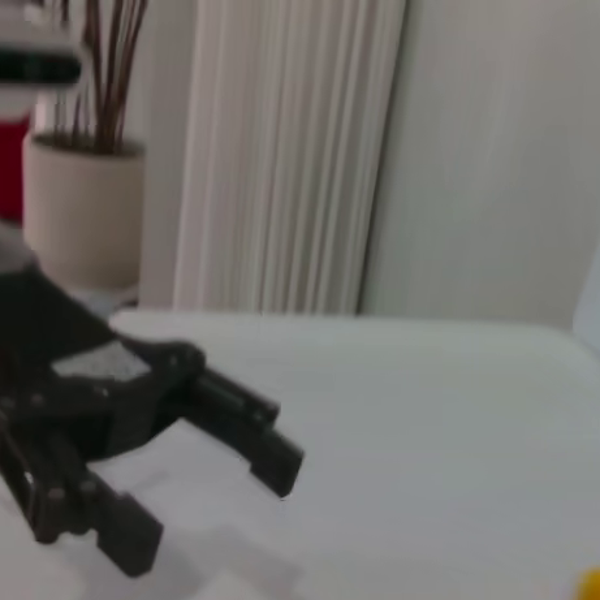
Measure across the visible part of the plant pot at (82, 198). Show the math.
Actual span ≈ 37.4 cm
Opposite edges: (78, 287), (84, 153)
Span in the image = sqrt((84 - 78)^2 + (287 - 153)^2) = 134 px
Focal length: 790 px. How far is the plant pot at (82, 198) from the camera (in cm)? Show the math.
Depth = focal length * actual span / span in the image = 790 * 37.4 / 134 = 220.5 cm
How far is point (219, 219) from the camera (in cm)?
181.0
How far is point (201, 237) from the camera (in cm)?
181.0
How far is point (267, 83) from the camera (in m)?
1.714
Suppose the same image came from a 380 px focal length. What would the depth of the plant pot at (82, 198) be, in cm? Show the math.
Depth = focal length * actual span / span in the image = 380 * 37.4 / 134 = 106.1 cm
